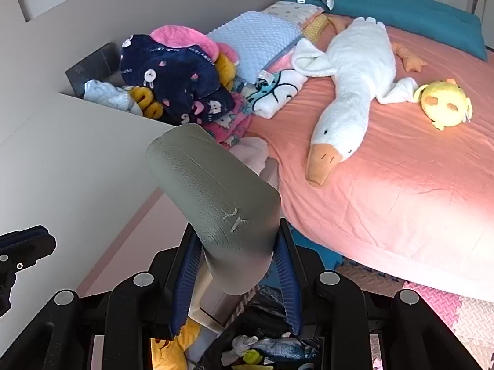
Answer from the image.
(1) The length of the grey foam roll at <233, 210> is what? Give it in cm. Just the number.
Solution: 7.4
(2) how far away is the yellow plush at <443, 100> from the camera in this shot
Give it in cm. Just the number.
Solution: 68.3
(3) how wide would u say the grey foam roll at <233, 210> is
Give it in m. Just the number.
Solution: 0.032
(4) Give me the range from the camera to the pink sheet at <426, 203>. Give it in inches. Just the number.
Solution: 23.2
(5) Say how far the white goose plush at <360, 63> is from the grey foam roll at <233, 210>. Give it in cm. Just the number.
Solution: 86.6
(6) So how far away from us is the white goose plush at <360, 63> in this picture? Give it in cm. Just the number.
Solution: 78.0
